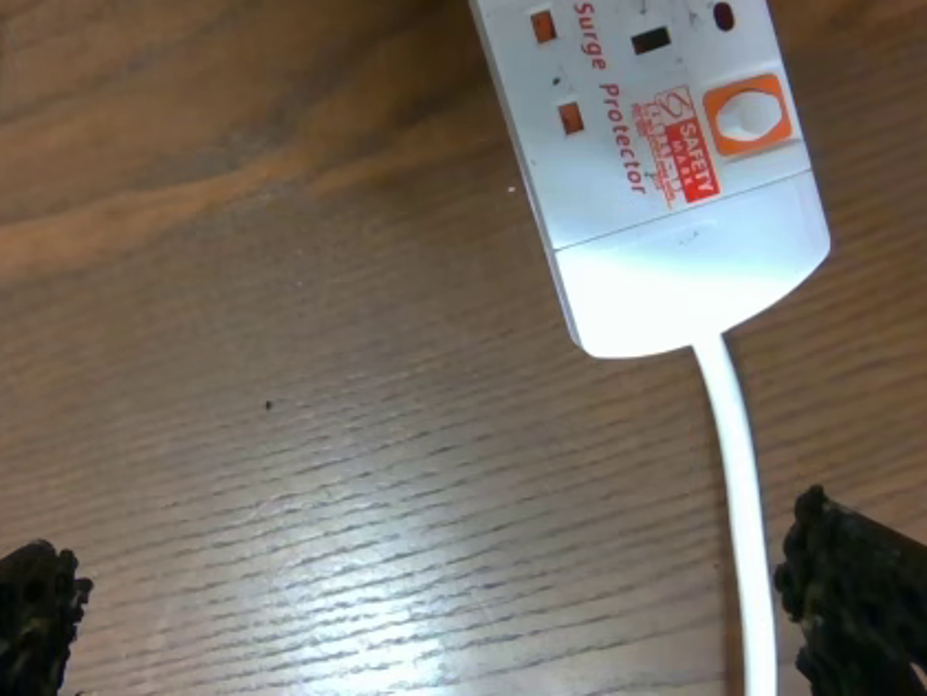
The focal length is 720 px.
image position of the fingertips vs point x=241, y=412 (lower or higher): lower
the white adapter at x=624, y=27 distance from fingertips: 13.5 centimetres
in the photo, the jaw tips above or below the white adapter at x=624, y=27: below
